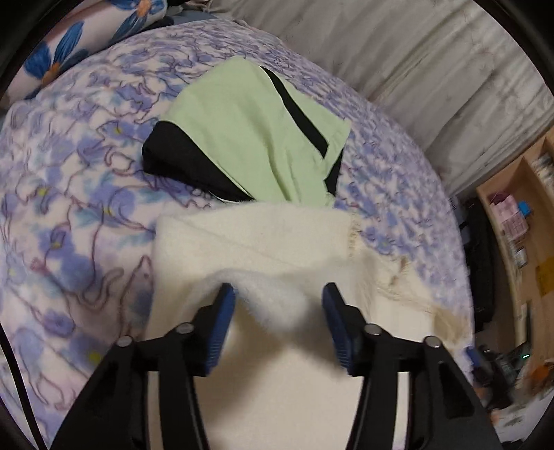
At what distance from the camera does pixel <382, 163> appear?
51.7 centimetres
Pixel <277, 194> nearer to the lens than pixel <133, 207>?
Nope
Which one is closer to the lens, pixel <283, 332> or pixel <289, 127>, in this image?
Pixel <283, 332>
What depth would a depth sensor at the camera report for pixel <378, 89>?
87.3 centimetres
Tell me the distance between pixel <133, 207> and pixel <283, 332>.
18.4 centimetres
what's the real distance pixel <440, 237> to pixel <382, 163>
34.5 centimetres
